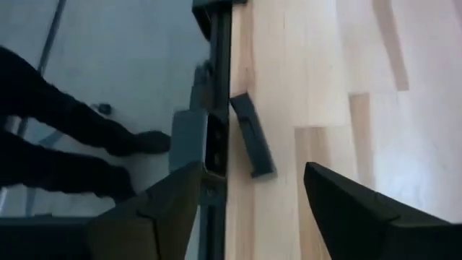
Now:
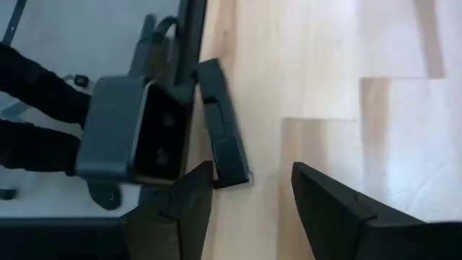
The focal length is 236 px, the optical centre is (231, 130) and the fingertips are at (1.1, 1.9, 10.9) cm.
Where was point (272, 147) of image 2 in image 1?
[289, 148]
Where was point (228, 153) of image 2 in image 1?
[258, 154]
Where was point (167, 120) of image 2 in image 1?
[217, 136]
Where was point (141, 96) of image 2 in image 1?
[204, 122]
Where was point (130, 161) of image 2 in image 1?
[202, 163]
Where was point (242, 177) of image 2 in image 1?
[270, 168]
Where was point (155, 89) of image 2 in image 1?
[211, 117]
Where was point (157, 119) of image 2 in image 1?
[212, 136]
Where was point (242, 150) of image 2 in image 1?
[268, 152]
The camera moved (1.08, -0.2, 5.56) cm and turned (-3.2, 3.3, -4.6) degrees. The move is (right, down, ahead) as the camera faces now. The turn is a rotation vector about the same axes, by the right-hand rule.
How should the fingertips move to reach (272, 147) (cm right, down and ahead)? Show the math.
Same point in image 1: (289, 148)
Lens distortion: small
Without the rotation = (289, 148) rotated by (3.2, -3.3, 4.6) degrees = (274, 139)
Shift in y = 139 - 147 = -8 px, too small to triangulate
Depth ≈ 13.1 cm
Right of the camera = (x - centre x) × depth / focal length = (272 - 231) × 13.1 / 236 = 2.3 cm
Down from the camera = (y - centre y) × depth / focal length = (147 - 130) × 13.1 / 236 = 0.9 cm
From the fingertips = (right, down, depth) - fingertips = (2.3, 0.9, 13.1) - (1.1, 1.9, 10.9) = (1.2, -1.0, 2.2) cm
Would closing now pinch that exact spot? no
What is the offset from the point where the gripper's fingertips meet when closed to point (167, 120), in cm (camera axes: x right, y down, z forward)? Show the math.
Same point in image 1: (217, 136)
Lens distortion: small
Without the rotation = (217, 136) rotated by (3.2, -3.3, 4.6) degrees = (203, 121)
Shift in x = 203 - 167 = 36 px
Pixels from centre = 203 - 231 = -28 px
Depth = (focal length × move right - pixels from centre × move ahead) / shift = (236 × 1.08 - (-28) × 5.56) / 36 = (254.88 - (-155.68)) / 36 = 410.56 / 36 = 11.4 cm
Right of the camera = (x - centre x) × depth / focal length = (167 - 231) × 11.4 / 236 = -3.1 cm
Down from the camera = (y - centre y) × depth / focal length = (120 - 130) × 11.4 / 236 = -0.5 cm
From the fingertips = (right, down, depth) - fingertips = (-3.1, -0.5, 11.4) - (1.1, 1.9, 10.9) = (-4.2, -2.4, 0.5) cm
Would closing now pinch that exact spot? no
